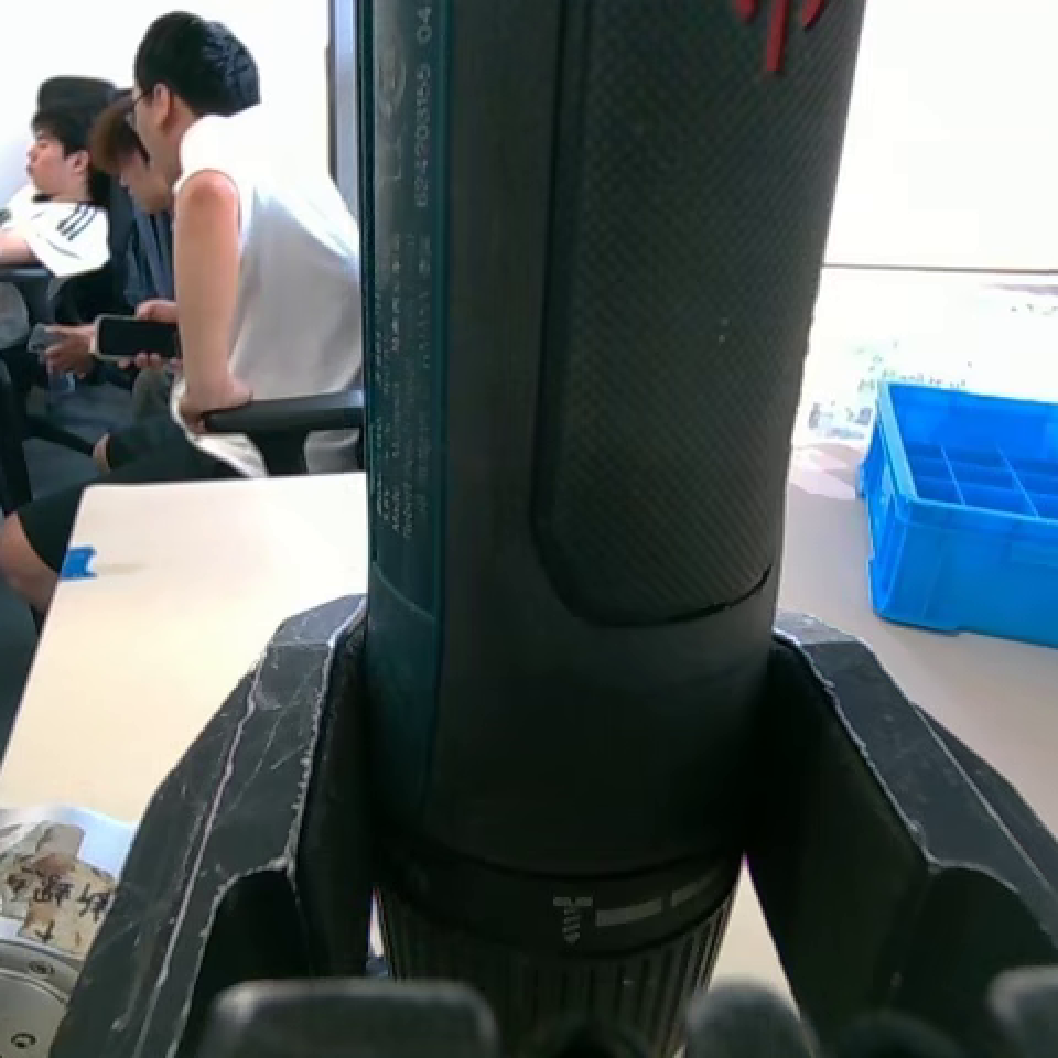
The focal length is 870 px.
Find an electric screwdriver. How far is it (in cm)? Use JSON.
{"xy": [600, 177], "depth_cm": 5.3}
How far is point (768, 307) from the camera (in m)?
0.059
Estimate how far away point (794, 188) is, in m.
0.057
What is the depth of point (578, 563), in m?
0.061
